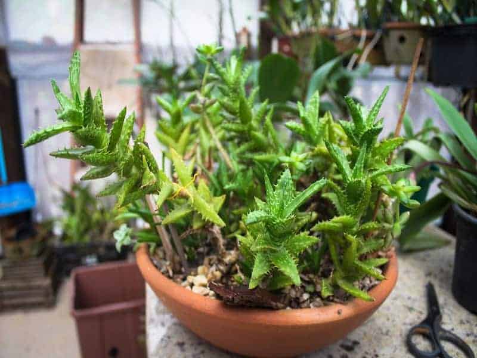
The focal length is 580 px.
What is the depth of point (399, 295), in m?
0.746
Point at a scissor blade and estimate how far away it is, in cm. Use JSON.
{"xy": [433, 300], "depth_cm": 71.4}
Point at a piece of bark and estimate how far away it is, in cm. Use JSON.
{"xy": [247, 296], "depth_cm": 54.7}
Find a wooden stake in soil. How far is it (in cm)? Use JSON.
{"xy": [401, 113], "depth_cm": 59.8}
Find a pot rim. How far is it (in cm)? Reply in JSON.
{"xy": [263, 315], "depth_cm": 55.4}
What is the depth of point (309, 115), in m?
0.630
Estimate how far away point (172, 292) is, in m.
0.592
